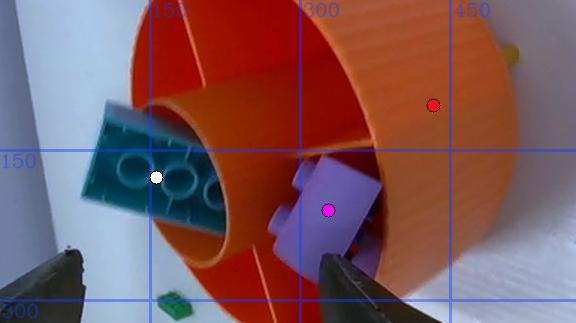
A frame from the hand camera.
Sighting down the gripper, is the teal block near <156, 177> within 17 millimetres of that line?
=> nope
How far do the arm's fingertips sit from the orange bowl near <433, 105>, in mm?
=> 85
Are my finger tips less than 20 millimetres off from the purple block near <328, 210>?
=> nope
